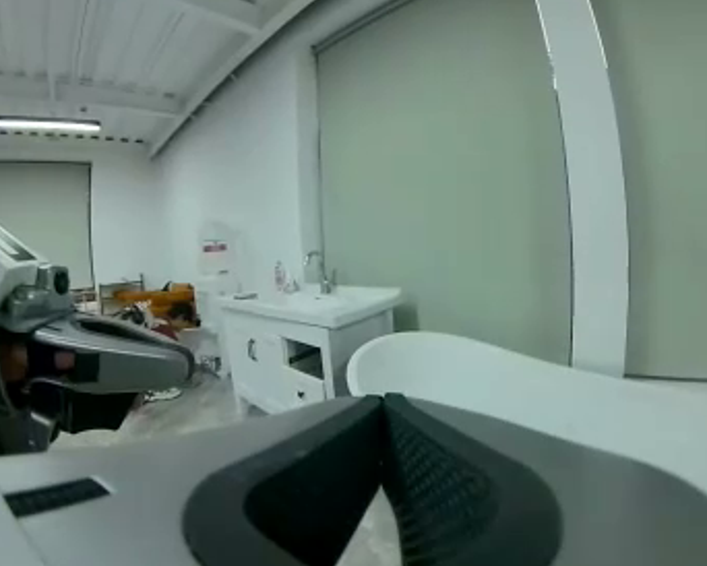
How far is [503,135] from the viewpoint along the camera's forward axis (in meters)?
1.213

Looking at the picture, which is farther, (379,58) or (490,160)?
(379,58)

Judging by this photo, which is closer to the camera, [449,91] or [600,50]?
[600,50]

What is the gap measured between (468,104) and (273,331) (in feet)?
4.803

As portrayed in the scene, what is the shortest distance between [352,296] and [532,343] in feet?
3.089

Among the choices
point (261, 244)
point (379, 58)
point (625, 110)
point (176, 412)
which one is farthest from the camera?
point (261, 244)

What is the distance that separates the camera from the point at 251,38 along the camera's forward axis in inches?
75.92

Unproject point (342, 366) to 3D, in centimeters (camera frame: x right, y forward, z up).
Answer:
(-5.1, 132.3, -35.6)

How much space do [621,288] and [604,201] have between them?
0.325 metres

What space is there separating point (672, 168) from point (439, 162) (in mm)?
1056

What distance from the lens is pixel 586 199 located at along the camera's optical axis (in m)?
0.928

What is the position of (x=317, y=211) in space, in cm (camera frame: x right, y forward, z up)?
(-25.3, 210.3, 48.5)

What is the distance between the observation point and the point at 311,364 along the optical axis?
5.158 feet

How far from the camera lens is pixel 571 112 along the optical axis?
2.945 ft

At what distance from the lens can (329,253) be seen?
6.921 feet

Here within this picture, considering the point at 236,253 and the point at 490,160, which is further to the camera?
the point at 236,253

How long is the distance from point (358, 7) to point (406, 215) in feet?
4.559

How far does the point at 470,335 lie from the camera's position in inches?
58.75

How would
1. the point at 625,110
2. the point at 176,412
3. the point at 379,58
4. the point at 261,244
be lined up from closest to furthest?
the point at 625,110, the point at 379,58, the point at 176,412, the point at 261,244

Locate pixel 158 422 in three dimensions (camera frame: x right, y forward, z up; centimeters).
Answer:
(-127.5, 184.3, -92.0)

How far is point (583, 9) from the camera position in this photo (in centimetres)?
74.5

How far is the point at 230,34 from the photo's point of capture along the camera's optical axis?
6.765ft

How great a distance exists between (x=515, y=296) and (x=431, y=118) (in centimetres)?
99.6
